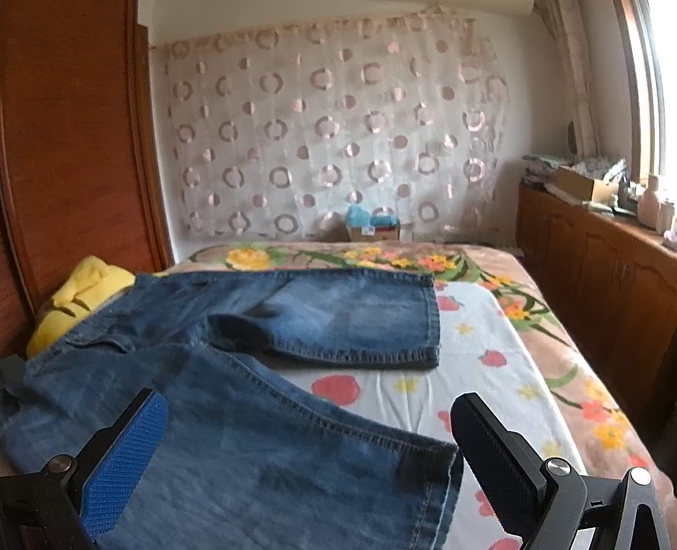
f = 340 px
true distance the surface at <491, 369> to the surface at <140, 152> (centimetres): 146.6
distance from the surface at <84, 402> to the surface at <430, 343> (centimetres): 39.6
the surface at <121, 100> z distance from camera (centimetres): 103.2
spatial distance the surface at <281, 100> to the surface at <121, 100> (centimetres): 110.4
